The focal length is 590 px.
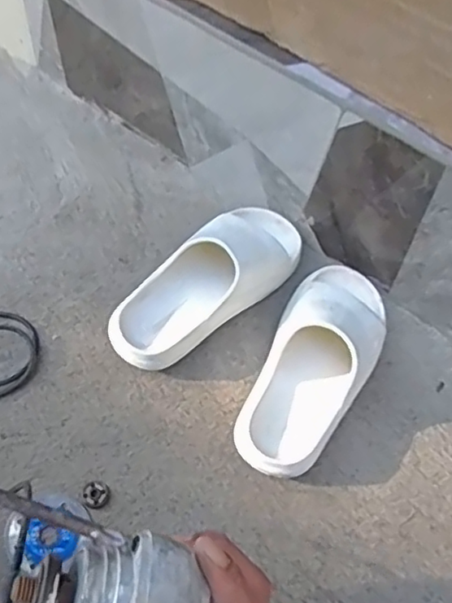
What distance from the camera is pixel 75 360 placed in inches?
26.34

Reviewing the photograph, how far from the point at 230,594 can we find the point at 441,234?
511 millimetres

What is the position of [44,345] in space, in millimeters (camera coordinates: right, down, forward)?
(-214, 52, 674)

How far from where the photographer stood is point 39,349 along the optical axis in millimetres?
671

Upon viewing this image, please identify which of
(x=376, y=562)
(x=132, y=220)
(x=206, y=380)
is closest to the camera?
(x=376, y=562)

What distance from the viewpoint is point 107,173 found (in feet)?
2.608

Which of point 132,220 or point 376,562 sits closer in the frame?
point 376,562

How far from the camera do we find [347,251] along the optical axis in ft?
2.430

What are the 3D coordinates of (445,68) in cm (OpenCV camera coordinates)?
(19.8, -21.0, 63.2)

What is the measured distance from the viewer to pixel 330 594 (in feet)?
1.907

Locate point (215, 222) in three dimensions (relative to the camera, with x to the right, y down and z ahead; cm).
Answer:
(-1.6, -8.8, 72.7)

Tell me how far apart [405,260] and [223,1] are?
1.072 ft

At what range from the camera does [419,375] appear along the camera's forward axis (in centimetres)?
71.3

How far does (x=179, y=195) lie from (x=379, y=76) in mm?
274

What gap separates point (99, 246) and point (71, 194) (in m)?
0.088

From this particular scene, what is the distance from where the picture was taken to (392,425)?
67.8cm

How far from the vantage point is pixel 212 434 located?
0.643 meters

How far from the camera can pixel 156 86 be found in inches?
29.39

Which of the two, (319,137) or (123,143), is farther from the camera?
(123,143)

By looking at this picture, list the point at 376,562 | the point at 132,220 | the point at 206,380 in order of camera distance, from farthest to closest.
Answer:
1. the point at 132,220
2. the point at 206,380
3. the point at 376,562

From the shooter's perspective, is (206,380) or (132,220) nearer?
(206,380)

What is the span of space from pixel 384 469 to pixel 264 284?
0.796 ft

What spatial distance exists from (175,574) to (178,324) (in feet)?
1.573
